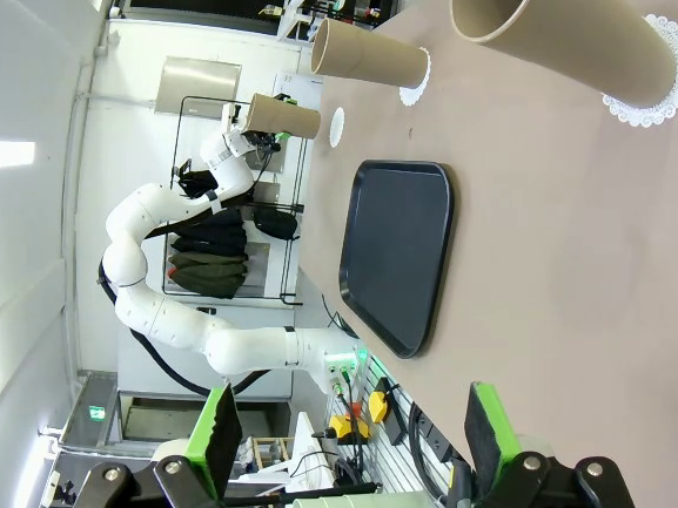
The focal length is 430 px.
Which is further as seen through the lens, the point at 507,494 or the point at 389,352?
the point at 389,352

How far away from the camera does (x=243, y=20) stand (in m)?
3.95

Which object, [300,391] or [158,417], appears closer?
[300,391]

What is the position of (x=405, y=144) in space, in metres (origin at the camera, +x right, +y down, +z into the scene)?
(0.102, -0.168, 0.632)

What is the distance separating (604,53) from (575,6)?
1.63 inches

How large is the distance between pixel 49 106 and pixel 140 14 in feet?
5.11

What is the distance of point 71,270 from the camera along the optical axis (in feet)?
12.50

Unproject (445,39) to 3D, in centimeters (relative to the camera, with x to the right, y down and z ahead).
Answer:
(14.9, -30.4, 53.3)

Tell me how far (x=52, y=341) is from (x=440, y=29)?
4340 mm

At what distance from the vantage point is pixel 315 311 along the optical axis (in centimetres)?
394.8

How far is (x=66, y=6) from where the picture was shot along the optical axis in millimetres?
2481

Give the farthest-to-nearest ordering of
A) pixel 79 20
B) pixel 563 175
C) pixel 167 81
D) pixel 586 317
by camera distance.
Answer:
pixel 167 81
pixel 79 20
pixel 563 175
pixel 586 317

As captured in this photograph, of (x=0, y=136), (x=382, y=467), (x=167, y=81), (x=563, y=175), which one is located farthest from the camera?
(x=167, y=81)

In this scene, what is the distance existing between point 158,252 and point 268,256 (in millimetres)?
1180

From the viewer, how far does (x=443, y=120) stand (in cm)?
53.3

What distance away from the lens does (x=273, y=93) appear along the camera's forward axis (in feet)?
13.51

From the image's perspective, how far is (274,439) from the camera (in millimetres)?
3786

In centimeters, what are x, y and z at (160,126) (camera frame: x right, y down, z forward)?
(-179.5, -131.0, 391.0)

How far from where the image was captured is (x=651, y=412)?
0.22 metres

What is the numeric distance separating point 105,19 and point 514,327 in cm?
471.3

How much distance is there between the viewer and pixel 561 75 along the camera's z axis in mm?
335

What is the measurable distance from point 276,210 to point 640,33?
422.6 cm
